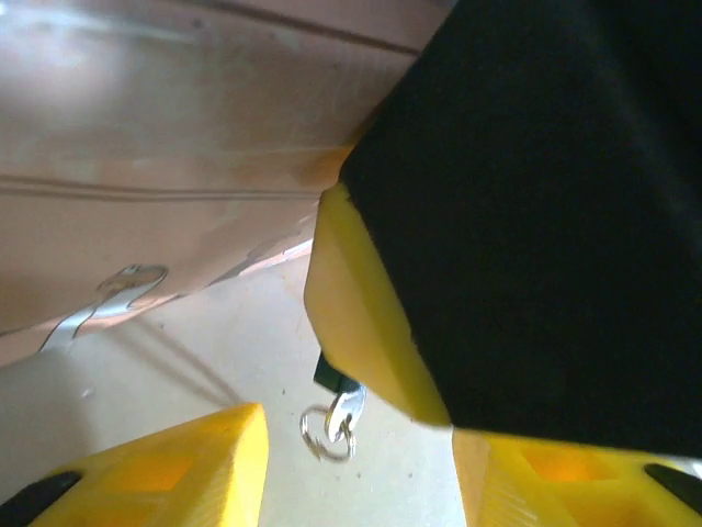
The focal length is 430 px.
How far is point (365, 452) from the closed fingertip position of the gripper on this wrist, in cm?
4.0

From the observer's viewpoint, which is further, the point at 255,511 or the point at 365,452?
the point at 365,452

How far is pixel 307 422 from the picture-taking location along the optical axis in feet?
0.390

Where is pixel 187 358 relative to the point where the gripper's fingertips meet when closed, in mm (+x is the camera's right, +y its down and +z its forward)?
(-41, -12, 11)

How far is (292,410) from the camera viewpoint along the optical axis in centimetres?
11.7

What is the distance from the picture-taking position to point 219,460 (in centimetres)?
6.7

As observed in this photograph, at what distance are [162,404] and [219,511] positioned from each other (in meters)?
0.038

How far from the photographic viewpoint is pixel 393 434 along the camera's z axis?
13.7 centimetres

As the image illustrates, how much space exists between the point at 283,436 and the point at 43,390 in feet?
0.182

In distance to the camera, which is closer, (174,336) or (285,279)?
(174,336)

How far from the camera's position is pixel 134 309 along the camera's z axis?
3.60 inches

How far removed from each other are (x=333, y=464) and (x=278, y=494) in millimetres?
19

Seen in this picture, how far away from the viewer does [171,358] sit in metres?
0.102

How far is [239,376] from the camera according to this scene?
0.111 m

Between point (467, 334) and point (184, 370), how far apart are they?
0.080 meters

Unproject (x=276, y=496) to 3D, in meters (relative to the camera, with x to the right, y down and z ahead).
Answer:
(-0.018, 0.057, 0.104)

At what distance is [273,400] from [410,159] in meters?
0.086

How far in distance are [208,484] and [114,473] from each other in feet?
0.050

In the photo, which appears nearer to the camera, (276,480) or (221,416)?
(221,416)

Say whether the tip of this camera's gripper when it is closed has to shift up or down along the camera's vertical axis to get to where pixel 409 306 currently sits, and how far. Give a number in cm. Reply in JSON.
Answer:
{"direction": "up", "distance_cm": 3.0}

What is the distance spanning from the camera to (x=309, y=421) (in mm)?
120

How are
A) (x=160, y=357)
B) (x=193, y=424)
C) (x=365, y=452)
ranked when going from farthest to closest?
(x=365, y=452) > (x=160, y=357) > (x=193, y=424)

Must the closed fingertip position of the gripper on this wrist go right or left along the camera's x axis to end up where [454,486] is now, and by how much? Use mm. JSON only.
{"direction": "right", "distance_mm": 33}

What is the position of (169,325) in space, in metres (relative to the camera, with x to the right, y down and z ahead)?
(-0.044, 0.015, 0.105)

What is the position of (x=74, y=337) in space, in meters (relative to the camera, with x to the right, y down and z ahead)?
(-0.057, 0.015, 0.088)

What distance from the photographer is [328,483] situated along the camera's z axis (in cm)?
11.5

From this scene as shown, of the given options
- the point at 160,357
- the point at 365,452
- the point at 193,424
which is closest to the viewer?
the point at 193,424
